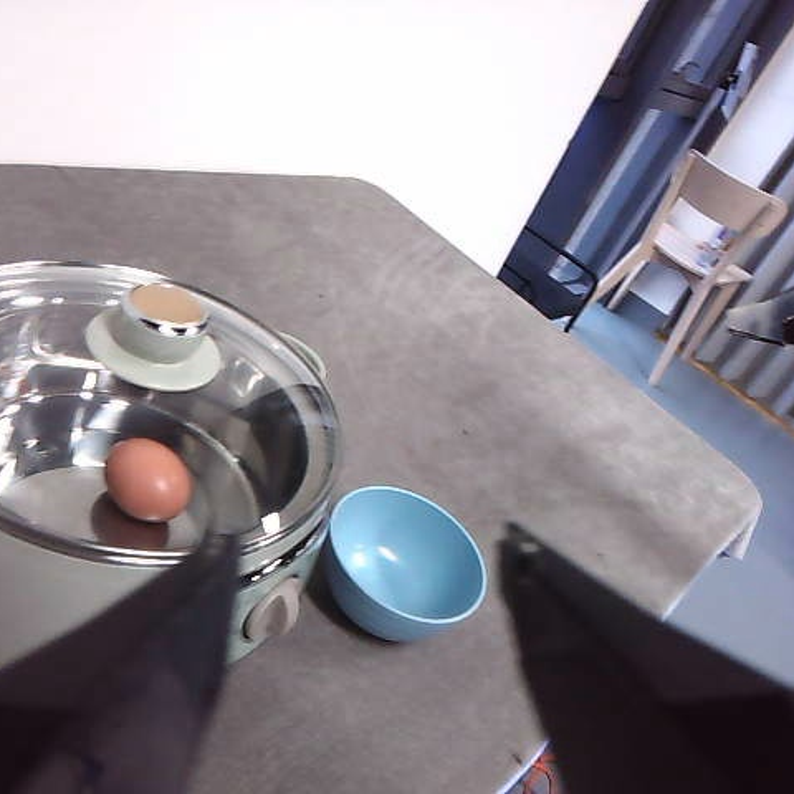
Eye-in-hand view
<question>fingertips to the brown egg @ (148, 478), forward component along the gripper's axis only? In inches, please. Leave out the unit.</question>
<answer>11.0</answer>
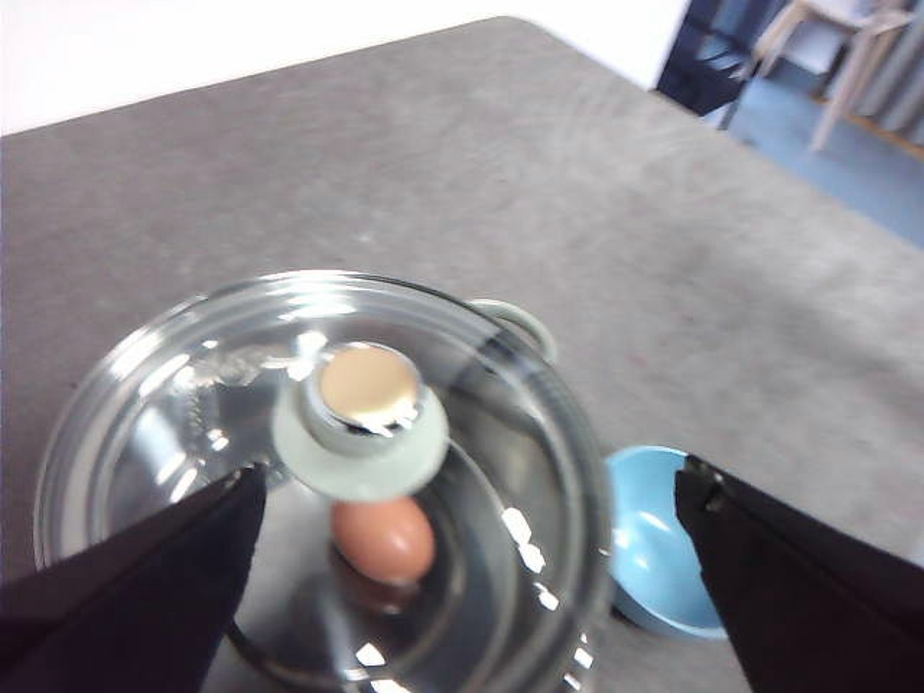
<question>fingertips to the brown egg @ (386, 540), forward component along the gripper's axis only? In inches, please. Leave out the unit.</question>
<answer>6.3</answer>
